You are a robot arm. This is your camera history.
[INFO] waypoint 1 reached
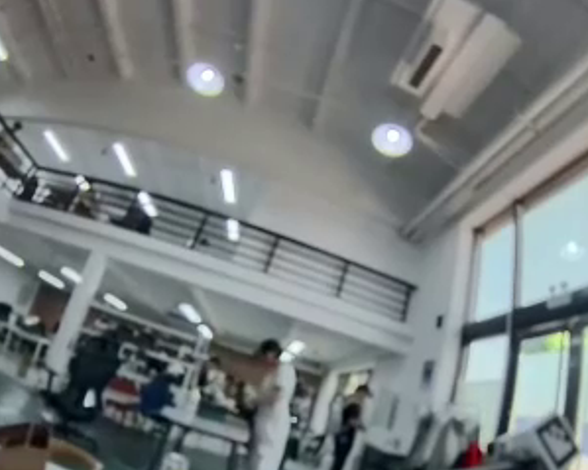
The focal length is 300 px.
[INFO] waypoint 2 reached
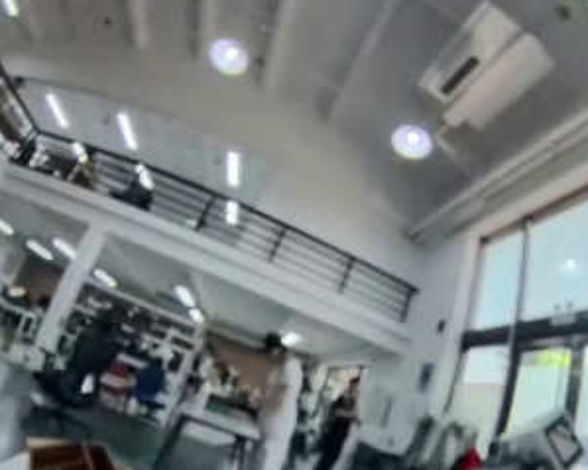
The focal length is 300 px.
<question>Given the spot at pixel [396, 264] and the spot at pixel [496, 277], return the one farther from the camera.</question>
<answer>The spot at pixel [396, 264].</answer>
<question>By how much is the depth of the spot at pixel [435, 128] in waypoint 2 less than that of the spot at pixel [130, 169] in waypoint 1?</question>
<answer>3.19 meters.</answer>
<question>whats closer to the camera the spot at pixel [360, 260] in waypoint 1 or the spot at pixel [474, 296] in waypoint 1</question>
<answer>The spot at pixel [474, 296] in waypoint 1.</answer>
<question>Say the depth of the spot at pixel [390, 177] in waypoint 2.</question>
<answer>5.71 meters.</answer>
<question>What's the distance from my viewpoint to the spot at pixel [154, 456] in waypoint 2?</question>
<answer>2.25 meters.</answer>
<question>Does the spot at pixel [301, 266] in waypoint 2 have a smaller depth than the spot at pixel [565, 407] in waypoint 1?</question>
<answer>No.</answer>
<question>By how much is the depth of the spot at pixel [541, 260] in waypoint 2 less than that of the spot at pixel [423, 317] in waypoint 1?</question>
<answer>1.16 meters.</answer>
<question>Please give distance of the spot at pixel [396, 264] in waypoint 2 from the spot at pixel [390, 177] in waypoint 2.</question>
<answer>1.72 meters.</answer>
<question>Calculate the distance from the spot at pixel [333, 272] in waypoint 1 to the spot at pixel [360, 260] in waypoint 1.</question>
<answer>0.54 meters.</answer>
